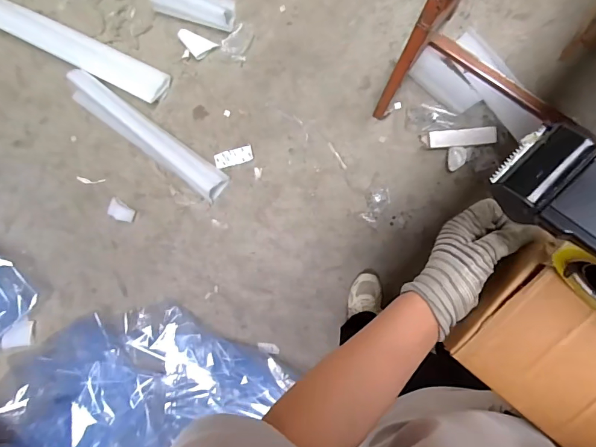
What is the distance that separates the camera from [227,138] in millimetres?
1317

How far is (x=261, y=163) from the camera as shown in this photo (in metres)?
1.313

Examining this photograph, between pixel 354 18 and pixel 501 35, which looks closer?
pixel 501 35

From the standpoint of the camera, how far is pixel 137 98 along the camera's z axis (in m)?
1.327

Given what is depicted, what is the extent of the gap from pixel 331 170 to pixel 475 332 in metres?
0.957

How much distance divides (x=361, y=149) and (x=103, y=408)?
1.181 metres

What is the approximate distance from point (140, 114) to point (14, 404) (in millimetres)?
1053

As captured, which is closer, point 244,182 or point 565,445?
point 565,445

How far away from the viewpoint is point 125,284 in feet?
4.560

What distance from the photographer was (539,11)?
1202 mm

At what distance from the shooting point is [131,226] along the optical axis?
1.386 metres

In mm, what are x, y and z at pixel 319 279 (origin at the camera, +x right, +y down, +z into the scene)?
(68, 180, 1299)

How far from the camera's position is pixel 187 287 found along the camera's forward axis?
1.331m

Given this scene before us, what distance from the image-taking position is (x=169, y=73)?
1350 millimetres

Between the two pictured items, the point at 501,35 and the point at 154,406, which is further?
the point at 154,406

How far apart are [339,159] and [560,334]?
969mm

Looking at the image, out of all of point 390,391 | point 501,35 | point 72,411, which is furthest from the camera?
point 72,411

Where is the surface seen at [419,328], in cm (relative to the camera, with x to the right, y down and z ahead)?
(10.4, 9.0, 35.0)

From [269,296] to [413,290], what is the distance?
3.272 ft

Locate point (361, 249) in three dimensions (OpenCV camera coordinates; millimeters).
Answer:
(200, 82, 1274)

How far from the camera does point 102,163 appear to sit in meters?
1.393

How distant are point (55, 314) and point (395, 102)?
1.324 m

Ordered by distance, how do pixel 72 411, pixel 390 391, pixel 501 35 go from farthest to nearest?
1. pixel 72 411
2. pixel 501 35
3. pixel 390 391
